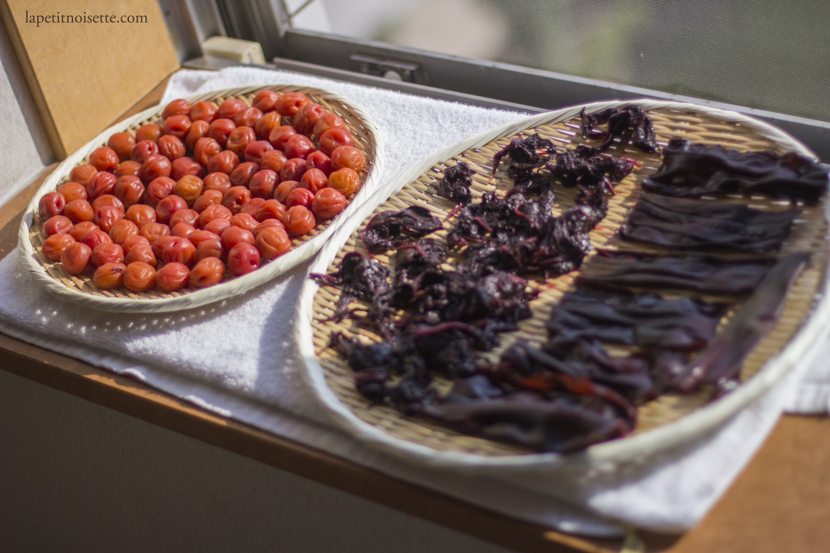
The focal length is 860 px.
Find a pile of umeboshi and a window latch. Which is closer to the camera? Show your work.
Pile of umeboshi: at (202, 192), depth ≈ 76.7 cm
Window latch: at (388, 68), depth ≈ 94.7 cm
Depths: 76.7 < 94.7
Closer to the camera: pile of umeboshi
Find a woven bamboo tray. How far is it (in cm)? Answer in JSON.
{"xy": [230, 283], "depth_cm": 66.8}
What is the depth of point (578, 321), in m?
0.59
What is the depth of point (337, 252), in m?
0.68
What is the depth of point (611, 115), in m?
0.71
